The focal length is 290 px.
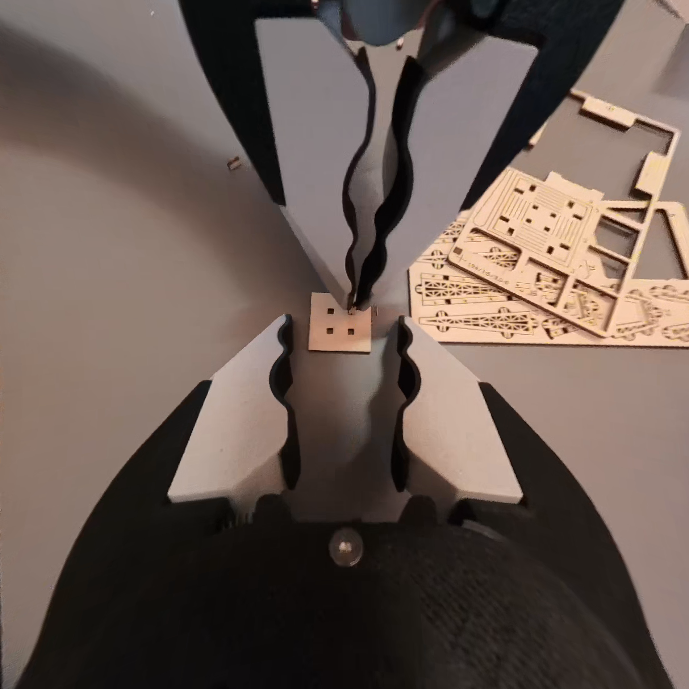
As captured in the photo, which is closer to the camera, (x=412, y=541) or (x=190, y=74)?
(x=412, y=541)

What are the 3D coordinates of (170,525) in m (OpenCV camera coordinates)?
(-0.033, 0.035, 0.056)

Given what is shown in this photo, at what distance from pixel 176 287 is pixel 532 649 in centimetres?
18.3

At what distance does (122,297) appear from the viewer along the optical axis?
157mm

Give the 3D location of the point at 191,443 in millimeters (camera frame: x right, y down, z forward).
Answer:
(-37, 24, 72)

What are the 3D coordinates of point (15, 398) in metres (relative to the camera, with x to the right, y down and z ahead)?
(-0.160, 0.026, 0.143)

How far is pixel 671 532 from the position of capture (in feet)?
0.424

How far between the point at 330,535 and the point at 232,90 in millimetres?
99

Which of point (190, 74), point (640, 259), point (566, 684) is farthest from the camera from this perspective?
point (190, 74)

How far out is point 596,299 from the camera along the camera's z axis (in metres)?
0.157

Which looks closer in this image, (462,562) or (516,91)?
(462,562)

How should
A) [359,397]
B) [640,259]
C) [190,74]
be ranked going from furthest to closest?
[190,74]
[640,259]
[359,397]

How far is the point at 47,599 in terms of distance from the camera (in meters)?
0.122

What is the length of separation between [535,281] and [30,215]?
29.0 centimetres

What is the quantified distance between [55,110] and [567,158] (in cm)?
33.3

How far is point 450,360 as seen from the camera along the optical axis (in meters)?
0.100

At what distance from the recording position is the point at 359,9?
78mm

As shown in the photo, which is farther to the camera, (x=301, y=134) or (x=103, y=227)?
(x=103, y=227)

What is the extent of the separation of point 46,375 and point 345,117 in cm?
18.1

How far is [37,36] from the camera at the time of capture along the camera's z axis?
20.8cm

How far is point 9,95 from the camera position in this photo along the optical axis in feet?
0.636

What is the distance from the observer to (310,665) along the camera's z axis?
0.125 ft

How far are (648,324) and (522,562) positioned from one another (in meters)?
0.174
